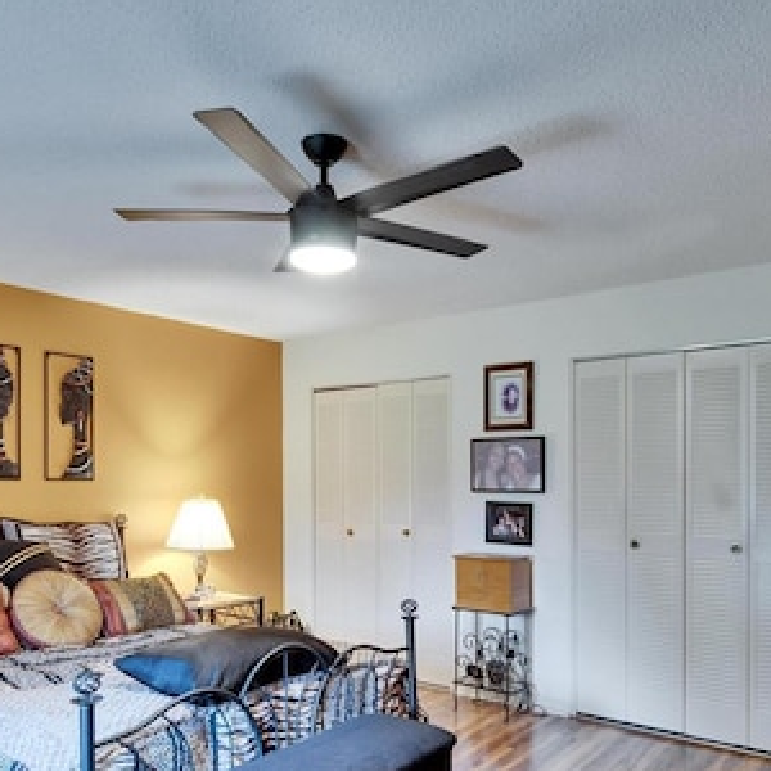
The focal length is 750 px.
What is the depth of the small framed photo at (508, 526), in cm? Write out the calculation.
Edge pixels: (484, 523), (533, 523)
Real size ≈ 29.5 cm
Size in pixels = 533 - 484 = 49 px
Distance from the camera = focal length * real size / size in pixels = 750 * 29.5 / 49 = 451.5 cm
